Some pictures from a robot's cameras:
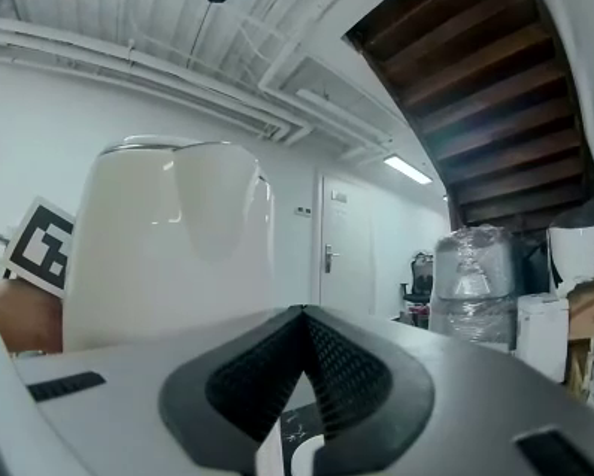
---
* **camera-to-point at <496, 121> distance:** 125 cm
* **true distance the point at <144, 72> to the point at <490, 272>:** 292 cm
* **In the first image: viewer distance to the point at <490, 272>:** 110 cm
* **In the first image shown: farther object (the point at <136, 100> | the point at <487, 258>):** the point at <136, 100>
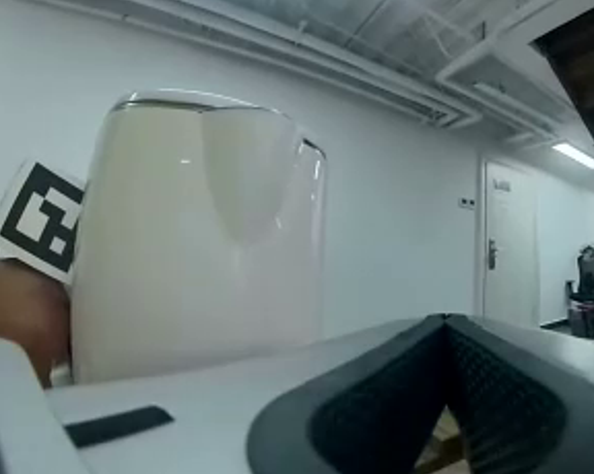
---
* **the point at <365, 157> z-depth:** 265 cm
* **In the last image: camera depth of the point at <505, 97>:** 202 cm
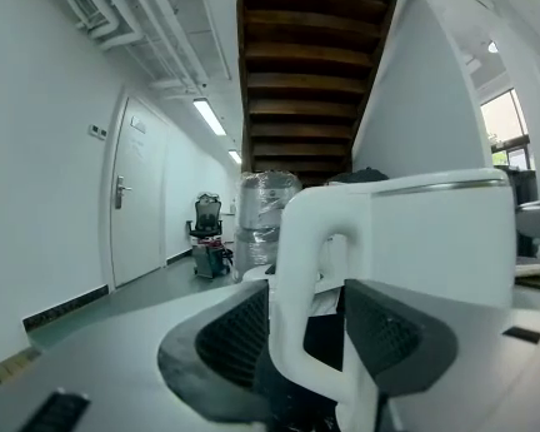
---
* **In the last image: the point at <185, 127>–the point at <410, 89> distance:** 351 cm
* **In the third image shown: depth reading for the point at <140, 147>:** 212 cm
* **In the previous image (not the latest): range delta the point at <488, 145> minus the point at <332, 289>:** 44 cm
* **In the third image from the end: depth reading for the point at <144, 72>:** 137 cm
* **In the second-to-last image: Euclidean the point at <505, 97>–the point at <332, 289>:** 219 cm
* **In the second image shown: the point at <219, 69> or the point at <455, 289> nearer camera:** the point at <219, 69>
